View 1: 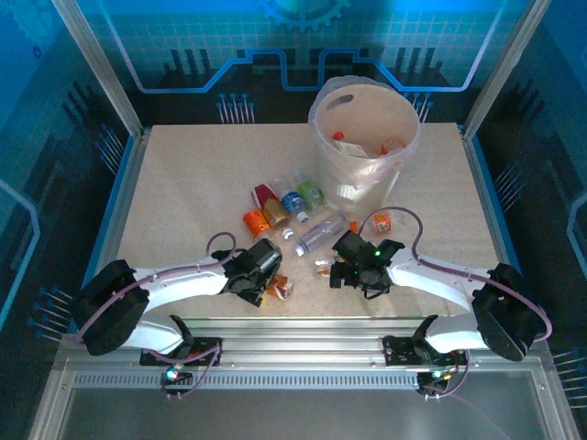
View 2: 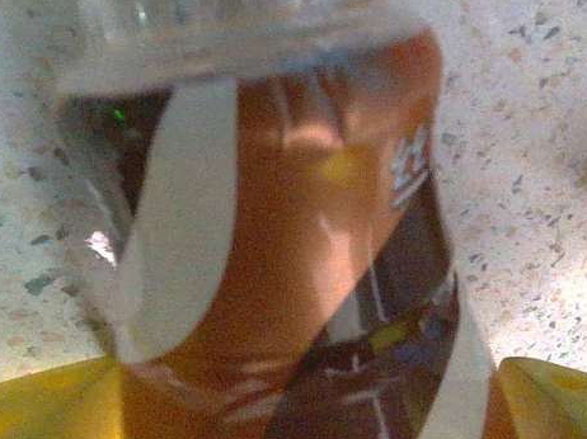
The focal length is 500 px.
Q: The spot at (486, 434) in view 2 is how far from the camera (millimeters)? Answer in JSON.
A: {"result_mm": 81}
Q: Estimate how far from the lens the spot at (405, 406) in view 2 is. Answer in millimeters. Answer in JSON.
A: {"result_mm": 76}
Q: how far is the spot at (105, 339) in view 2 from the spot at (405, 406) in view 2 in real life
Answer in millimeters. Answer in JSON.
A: {"result_mm": 51}
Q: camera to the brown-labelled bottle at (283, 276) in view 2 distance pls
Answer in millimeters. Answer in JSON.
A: {"result_mm": 70}
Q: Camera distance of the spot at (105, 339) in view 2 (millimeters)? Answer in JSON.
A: {"result_mm": 86}
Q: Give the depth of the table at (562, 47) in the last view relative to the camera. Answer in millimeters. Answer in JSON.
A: {"result_mm": 83}
